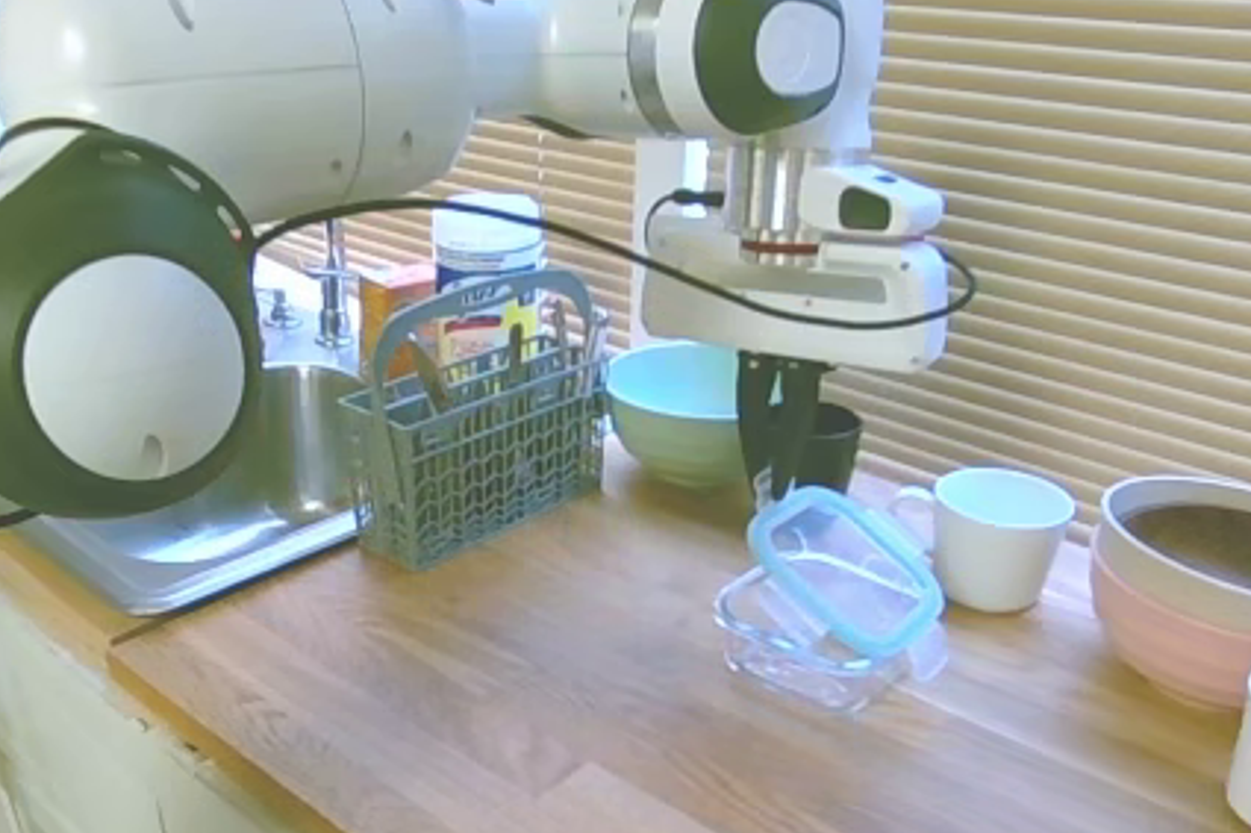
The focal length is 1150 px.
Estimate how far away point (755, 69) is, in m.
0.57
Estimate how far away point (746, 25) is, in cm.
56.5
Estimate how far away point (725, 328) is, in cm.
74.3
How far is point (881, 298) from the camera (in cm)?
67.6
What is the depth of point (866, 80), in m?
0.66
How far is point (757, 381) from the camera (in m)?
0.75
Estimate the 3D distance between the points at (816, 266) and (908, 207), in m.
0.07
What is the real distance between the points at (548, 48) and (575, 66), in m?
0.02
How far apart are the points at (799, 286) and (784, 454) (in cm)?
10.9
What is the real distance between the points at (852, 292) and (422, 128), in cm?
33.1
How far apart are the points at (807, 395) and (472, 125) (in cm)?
33.7
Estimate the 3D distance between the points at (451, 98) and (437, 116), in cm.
1.0
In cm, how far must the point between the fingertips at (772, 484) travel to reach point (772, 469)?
1.8
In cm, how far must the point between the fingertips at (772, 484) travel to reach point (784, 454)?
3.0
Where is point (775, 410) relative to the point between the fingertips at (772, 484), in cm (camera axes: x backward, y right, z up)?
3.1, -0.3, 4.6
